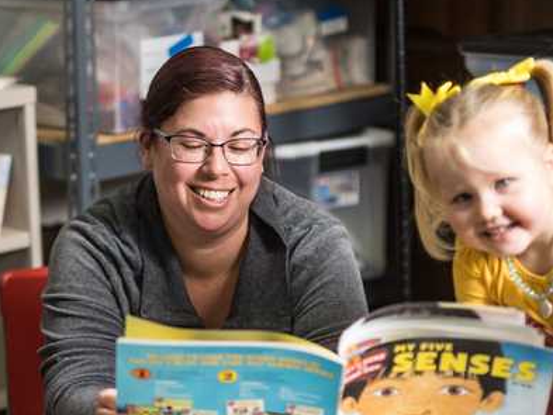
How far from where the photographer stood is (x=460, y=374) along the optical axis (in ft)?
5.56

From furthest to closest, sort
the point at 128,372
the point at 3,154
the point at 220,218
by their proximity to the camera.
the point at 3,154 → the point at 220,218 → the point at 128,372

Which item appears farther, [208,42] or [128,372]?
[208,42]

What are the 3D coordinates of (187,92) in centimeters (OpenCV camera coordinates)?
(-11, -14, 202)

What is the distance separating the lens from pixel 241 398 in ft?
5.47

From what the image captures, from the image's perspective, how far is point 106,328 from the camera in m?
2.05

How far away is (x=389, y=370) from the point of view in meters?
1.69

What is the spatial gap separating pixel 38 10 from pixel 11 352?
97 cm

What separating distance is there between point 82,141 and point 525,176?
4.77 ft

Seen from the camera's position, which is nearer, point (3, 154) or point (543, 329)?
point (543, 329)

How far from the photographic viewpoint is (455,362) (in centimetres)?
169

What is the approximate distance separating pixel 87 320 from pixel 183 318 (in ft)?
0.41

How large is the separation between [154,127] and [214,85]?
9 cm

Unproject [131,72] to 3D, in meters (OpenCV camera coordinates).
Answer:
(-0.28, -0.26, 3.16)

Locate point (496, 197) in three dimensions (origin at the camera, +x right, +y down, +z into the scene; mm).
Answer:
(231, -10, 1732)

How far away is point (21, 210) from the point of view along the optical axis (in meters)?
3.12

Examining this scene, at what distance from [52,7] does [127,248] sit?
1169mm

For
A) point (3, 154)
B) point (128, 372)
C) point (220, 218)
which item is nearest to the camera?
point (128, 372)

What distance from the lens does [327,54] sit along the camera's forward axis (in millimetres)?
3584

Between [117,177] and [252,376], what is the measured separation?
172cm

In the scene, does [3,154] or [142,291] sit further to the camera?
[3,154]

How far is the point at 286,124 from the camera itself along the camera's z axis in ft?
11.2

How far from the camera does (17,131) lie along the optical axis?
3088 millimetres
